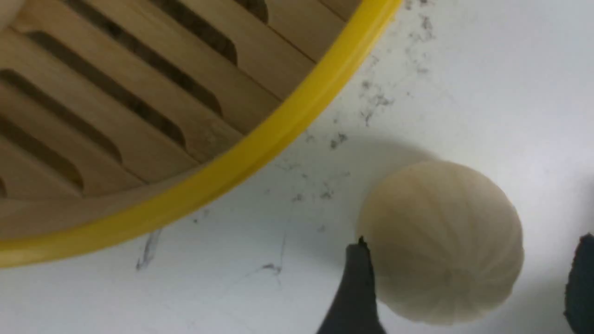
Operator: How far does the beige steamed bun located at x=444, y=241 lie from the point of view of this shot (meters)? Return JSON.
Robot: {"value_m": 0.117}
